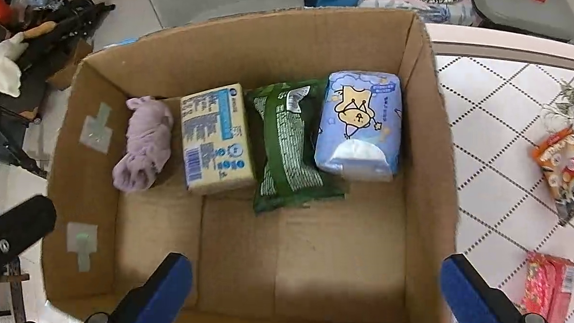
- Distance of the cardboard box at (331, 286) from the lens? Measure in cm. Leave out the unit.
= 24.8
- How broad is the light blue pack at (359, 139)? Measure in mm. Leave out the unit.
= 67
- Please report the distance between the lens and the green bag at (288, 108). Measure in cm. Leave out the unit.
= 23.3
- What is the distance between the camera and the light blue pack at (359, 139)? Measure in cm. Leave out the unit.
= 24.3
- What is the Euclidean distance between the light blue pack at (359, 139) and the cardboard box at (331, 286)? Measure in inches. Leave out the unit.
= 5.0
